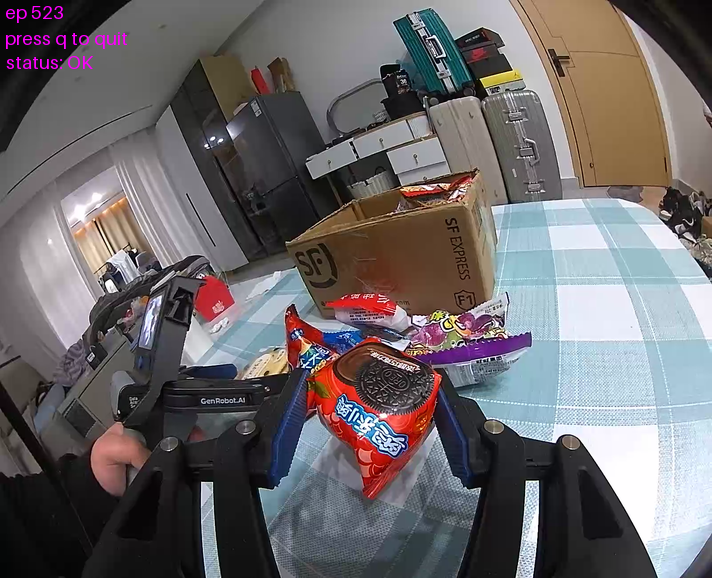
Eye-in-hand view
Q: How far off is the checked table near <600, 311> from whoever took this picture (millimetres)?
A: 186
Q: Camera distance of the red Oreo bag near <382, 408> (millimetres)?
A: 97
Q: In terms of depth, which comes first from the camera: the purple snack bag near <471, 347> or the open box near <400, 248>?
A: purple snack bag
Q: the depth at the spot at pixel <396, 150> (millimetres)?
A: 1729
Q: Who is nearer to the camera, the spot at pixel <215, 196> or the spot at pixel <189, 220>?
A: spot at pixel <215, 196>
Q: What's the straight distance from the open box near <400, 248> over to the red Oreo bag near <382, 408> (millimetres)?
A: 173
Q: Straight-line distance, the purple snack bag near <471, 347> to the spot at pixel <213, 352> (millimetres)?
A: 444
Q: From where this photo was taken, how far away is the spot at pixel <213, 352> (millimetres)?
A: 436
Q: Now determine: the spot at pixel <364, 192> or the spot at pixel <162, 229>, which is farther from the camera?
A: spot at pixel <162, 229>
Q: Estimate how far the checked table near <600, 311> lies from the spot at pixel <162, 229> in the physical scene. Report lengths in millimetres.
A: 4270
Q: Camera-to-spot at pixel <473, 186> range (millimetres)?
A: 235
